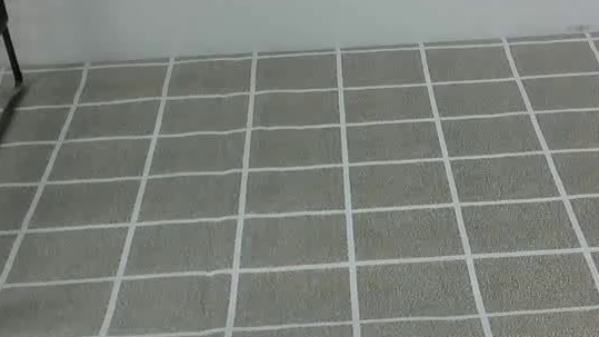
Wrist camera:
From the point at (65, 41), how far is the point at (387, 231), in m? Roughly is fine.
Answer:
0.25 meters
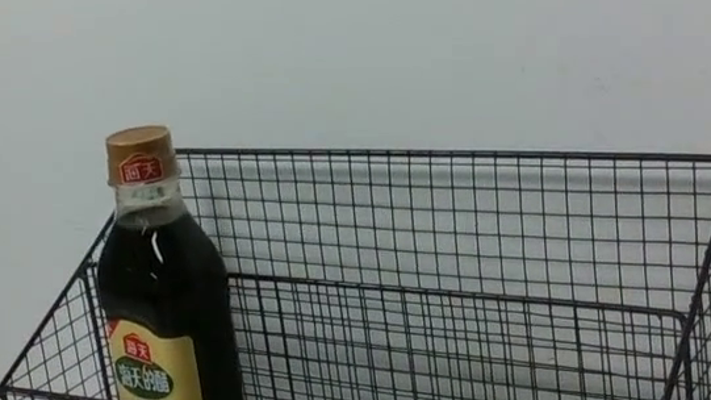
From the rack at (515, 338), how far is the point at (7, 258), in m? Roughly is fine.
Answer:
0.35 meters
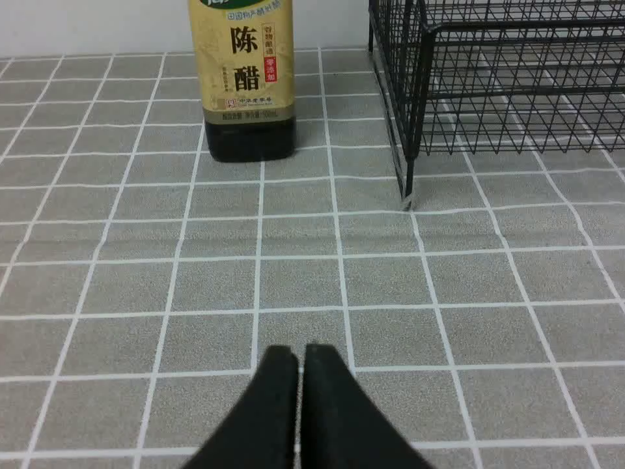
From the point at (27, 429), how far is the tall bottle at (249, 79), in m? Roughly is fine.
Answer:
0.24 meters
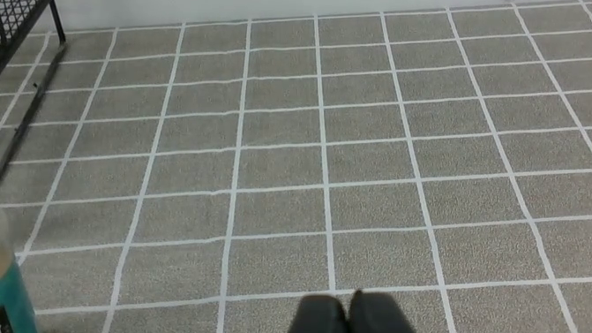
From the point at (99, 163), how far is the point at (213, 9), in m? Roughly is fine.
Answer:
0.18 meters
